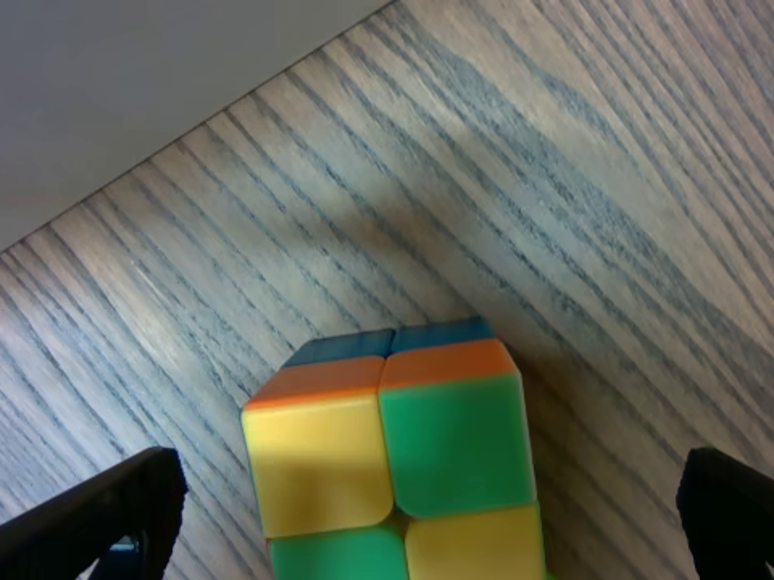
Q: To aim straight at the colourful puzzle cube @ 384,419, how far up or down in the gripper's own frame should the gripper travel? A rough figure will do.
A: up 13mm
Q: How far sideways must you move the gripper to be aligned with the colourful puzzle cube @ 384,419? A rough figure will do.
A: left 7mm
